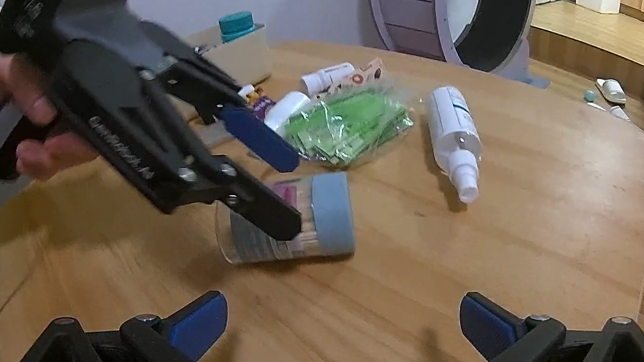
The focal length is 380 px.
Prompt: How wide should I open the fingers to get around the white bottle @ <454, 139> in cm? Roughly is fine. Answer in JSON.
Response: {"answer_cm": 4}

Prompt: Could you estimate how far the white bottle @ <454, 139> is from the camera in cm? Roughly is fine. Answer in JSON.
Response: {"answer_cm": 27}

